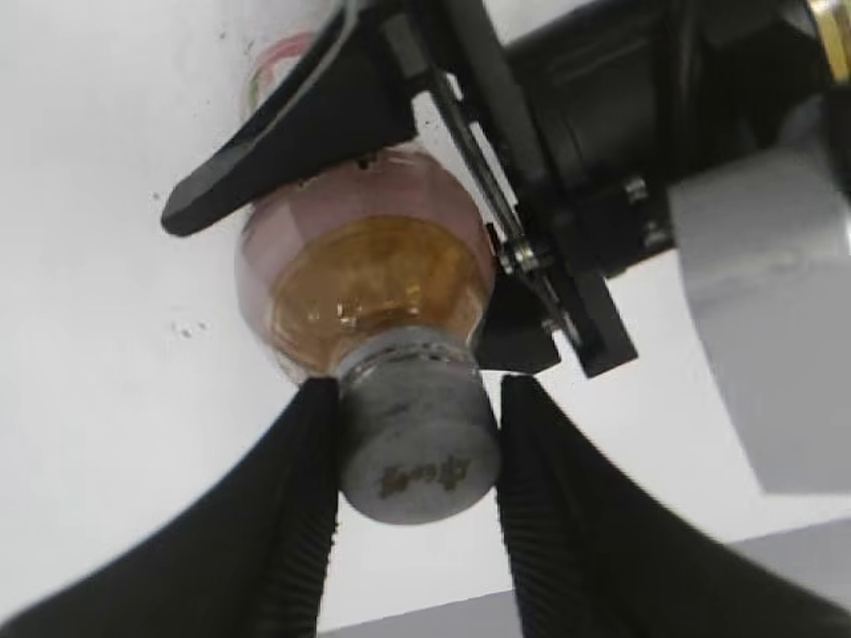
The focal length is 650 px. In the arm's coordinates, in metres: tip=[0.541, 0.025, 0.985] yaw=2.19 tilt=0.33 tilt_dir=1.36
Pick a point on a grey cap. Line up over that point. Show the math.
Grey cap: at (420, 448)
Where the gripper would land: (422, 431)
Error right in the image ≈ -0.004 m
Error up in the image ≈ 0.009 m (as if seen from straight overhead; perspective puts the point's pixel below the landing spot)
Image right, in the arm's axes = (cos(yaw), sin(yaw)) = (cos(2.19), sin(2.19)) = (-0.580, 0.814)
Image up, in the arm's axes = (-sin(yaw), cos(yaw)) = (-0.814, -0.580)
Move = error right × image right + error up × image up = -0.004 × (-0.580, 0.814) + 0.009 × (-0.814, -0.580) = (-0.005, -0.008) m
New position = tip + move = (0.541, 0.025) + (-0.005, -0.008) = (0.536, 0.017) m
Length of the move = √((-0.005)² + (-0.008)²) = 0.009 m
Lined up before moving (within 0.02 m)? 0.009 < 0.02, so yes
